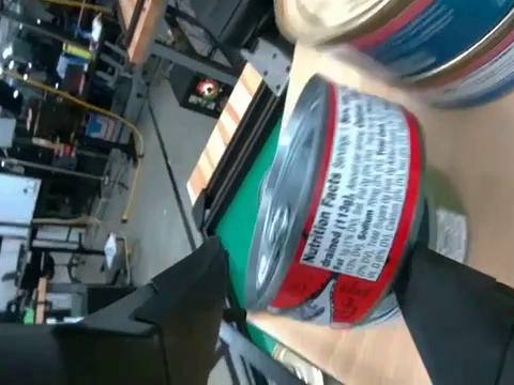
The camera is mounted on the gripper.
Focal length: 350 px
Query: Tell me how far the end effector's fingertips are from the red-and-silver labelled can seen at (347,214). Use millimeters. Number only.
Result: 25
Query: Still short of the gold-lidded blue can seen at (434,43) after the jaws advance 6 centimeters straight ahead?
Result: No
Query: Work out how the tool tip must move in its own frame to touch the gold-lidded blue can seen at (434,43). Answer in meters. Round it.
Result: 0.04 right / 0.06 up / 0.03 forward
